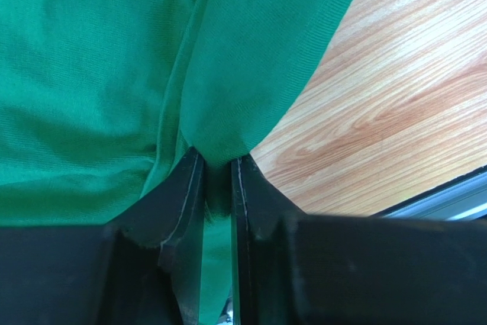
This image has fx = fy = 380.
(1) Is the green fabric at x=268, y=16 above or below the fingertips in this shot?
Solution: above
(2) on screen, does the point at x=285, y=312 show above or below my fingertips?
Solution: below
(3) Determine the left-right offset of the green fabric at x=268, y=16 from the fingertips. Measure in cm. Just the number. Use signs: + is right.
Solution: 2
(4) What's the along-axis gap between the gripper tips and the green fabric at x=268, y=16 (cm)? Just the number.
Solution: 2
